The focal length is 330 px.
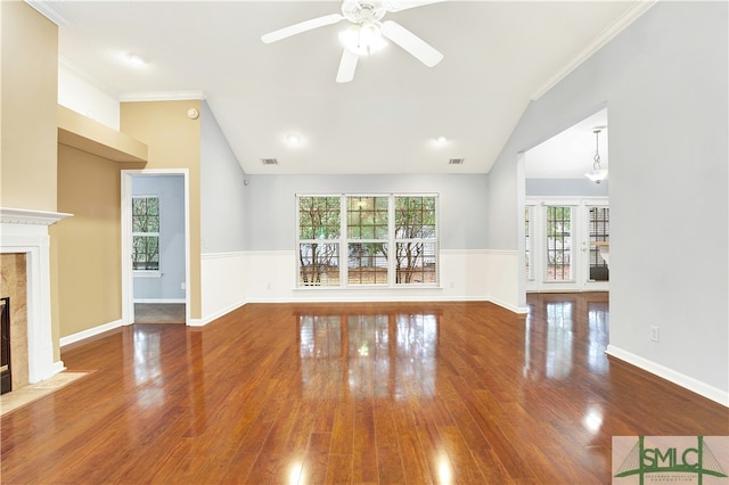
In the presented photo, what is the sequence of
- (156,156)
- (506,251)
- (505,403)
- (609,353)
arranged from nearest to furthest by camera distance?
1. (505,403)
2. (609,353)
3. (156,156)
4. (506,251)

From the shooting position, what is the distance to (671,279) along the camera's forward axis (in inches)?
98.7

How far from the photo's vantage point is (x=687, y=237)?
2389 millimetres

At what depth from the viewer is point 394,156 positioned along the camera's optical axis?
561cm

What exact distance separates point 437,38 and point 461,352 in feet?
10.2

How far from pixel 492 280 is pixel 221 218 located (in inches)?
179

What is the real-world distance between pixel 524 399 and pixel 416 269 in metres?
3.97

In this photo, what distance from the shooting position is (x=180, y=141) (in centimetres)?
428

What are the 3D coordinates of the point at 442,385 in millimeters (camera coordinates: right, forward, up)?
(574, 2447, -1051)

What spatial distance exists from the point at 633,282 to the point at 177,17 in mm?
4619

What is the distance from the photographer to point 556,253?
275 inches

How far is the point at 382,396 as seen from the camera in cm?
226

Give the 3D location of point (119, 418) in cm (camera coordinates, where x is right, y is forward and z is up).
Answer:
(-148, 200, -106)

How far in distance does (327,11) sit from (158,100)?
2651 mm

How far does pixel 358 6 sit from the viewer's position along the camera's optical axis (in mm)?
2117

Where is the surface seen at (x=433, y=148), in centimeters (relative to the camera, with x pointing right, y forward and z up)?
(113, 544, 153)

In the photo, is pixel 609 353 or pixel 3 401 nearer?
pixel 3 401

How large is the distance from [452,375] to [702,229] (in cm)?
202

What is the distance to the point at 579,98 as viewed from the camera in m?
3.47

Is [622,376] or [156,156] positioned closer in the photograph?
[622,376]

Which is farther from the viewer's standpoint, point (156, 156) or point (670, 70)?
point (156, 156)

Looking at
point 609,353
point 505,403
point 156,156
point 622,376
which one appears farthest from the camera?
point 156,156

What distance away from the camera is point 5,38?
7.88ft
